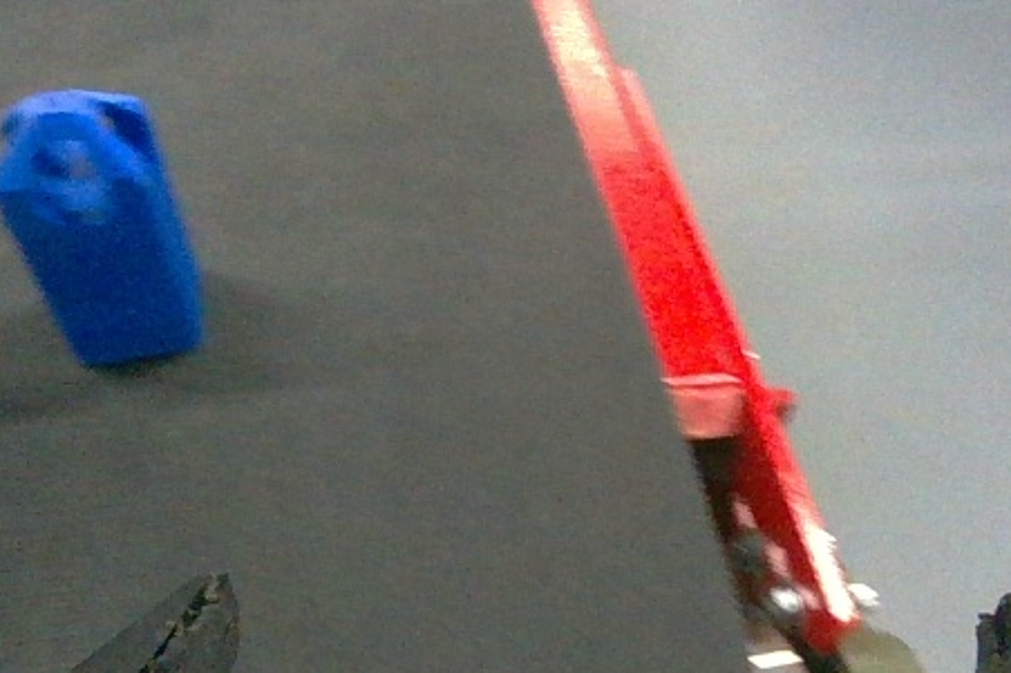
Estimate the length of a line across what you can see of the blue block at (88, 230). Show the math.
Real size ≈ 5.0 cm
Opposite edges: (21, 252), (172, 203)
Size in pixels = √((172 - 21)² + (252 - 203)²) = 159 px
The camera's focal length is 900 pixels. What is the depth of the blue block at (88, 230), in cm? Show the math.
Distance from the camera = focal length × real size / size in pixels = 900 × 5.0 / 159 = 28.3 cm
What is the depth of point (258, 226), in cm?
38.3
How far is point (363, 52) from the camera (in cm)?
47.7
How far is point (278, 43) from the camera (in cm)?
47.8
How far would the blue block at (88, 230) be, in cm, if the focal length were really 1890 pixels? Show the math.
Distance from the camera = focal length × real size / size in pixels = 1890 × 5.0 / 159 = 59.4 cm
